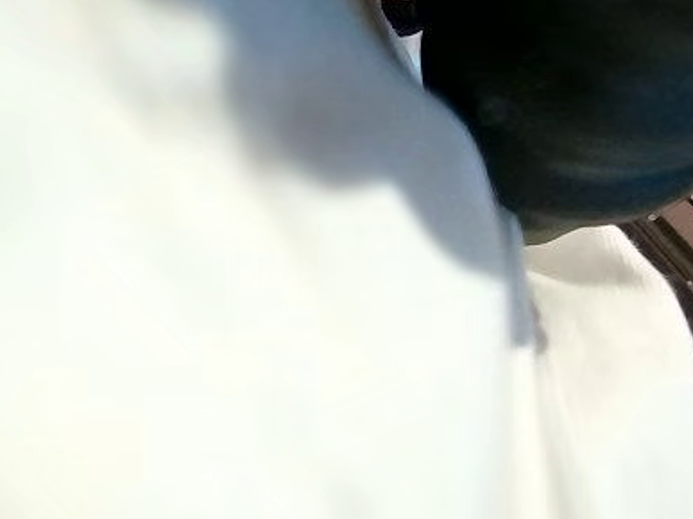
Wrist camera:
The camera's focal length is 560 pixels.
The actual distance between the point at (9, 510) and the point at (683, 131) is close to 4 inches.
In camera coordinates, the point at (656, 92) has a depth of 3 inches.
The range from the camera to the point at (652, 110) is 3 inches.
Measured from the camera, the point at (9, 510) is 3 inches away.
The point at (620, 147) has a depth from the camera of 3 inches.
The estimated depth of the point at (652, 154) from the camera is 3 inches.
